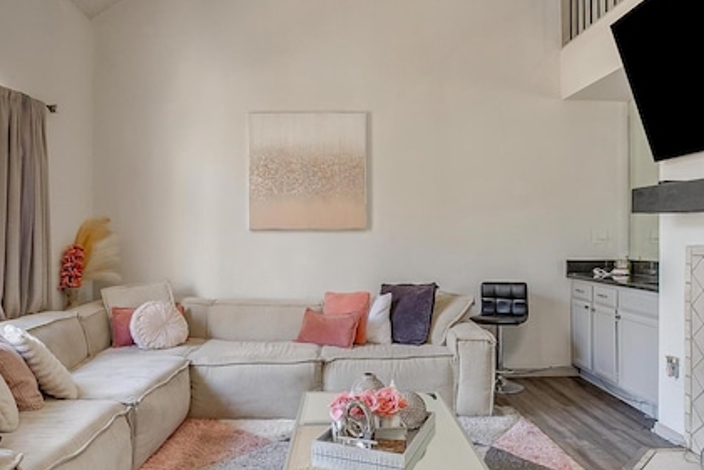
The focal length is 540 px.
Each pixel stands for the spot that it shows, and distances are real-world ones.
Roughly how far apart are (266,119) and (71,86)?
59.7 inches

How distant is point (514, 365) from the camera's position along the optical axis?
4.51 m

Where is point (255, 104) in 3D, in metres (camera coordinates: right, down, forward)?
(-0.81, -1.08, 4.40)

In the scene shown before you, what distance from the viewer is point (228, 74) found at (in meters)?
4.40

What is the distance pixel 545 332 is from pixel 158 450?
3.14 m

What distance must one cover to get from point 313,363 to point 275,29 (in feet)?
8.92

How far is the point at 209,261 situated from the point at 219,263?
0.08m

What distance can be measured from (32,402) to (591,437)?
293 cm

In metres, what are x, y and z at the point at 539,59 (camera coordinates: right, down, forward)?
(1.53, -1.44, 4.51)

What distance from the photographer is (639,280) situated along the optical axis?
3.97m

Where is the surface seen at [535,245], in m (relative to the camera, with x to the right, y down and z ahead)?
(1.50, 0.08, 4.51)

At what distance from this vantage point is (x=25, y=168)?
3367 mm

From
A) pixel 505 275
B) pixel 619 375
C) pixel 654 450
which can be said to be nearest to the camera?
pixel 654 450

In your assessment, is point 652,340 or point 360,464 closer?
point 360,464

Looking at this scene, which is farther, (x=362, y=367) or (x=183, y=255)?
(x=183, y=255)

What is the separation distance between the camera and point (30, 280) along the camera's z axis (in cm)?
341

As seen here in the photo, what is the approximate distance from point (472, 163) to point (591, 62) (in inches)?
43.6

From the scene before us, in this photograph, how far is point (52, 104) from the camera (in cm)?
380

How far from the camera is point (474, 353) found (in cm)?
345

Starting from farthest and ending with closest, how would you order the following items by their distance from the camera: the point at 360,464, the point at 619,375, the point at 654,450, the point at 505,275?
the point at 505,275 > the point at 619,375 > the point at 654,450 > the point at 360,464

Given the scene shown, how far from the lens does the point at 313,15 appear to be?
4.41 m

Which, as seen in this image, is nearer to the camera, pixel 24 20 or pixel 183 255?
pixel 24 20

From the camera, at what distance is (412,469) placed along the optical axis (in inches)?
74.6
